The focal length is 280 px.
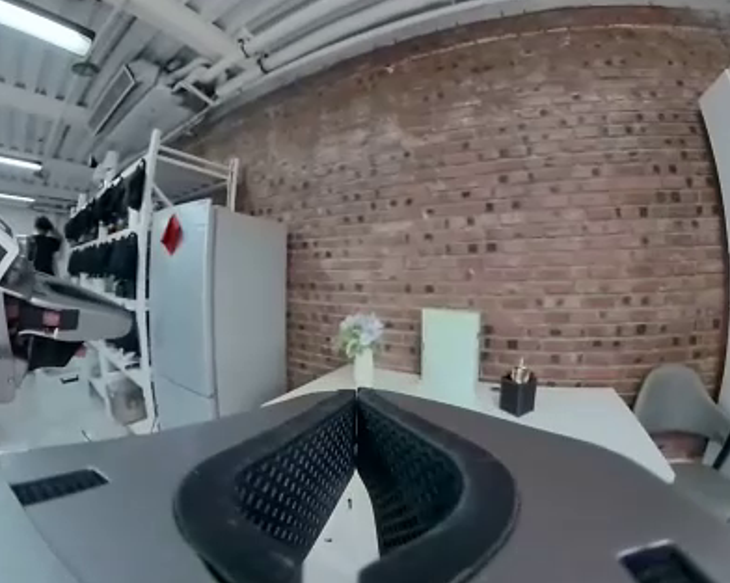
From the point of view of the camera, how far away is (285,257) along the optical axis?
1543 millimetres

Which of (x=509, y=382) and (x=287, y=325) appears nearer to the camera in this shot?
(x=509, y=382)

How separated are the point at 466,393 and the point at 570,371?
0.471 m

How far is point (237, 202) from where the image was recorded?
1.812 meters

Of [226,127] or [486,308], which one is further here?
[226,127]

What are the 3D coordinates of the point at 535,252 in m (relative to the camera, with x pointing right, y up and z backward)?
(0.713, 0.148, -1.060)

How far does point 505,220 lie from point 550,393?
0.735 m

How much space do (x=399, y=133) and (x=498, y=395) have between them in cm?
128.5

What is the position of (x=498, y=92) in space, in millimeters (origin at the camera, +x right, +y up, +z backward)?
(631, 912, -1036)

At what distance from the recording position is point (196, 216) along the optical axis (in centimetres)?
106.7

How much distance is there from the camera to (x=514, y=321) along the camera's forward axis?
1122mm

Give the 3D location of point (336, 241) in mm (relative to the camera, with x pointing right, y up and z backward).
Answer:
(-155, 266, -1474)

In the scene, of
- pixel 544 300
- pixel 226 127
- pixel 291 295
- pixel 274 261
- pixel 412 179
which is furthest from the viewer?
pixel 226 127

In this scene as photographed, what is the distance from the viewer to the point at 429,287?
127.6 cm

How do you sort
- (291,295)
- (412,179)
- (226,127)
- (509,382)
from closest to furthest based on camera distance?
(509,382) → (412,179) → (291,295) → (226,127)

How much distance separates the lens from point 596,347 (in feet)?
3.202

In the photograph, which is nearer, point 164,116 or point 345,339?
point 345,339

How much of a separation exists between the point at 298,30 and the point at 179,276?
145.6 centimetres

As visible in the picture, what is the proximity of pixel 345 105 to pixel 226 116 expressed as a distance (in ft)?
3.851

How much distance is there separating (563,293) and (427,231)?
0.649m

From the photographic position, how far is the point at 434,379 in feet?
3.831

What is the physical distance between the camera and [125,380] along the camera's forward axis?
1.561m

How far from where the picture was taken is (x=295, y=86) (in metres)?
1.541
